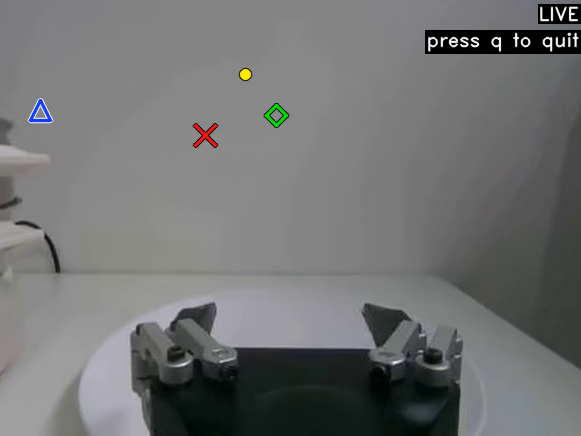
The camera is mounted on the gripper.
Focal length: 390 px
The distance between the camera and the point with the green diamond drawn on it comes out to 60.2 centimetres.
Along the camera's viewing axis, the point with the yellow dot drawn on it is 59.0 centimetres out.
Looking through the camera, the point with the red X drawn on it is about 60.0 centimetres away.
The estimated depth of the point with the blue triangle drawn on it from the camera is 58.0 centimetres.
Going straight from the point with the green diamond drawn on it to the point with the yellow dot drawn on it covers 7.8 centimetres.
